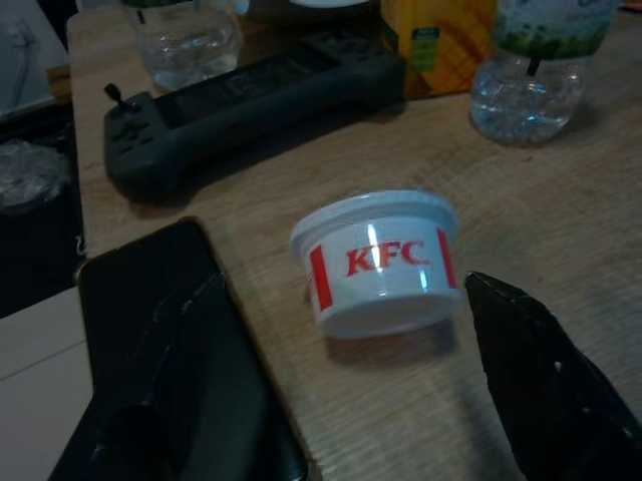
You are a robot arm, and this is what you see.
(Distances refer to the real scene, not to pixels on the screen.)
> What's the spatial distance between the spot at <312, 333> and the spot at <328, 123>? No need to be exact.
0.16m
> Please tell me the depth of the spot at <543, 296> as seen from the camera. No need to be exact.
0.19m
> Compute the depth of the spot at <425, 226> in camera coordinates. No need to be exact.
0.15m
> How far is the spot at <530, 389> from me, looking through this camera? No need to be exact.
0.08m
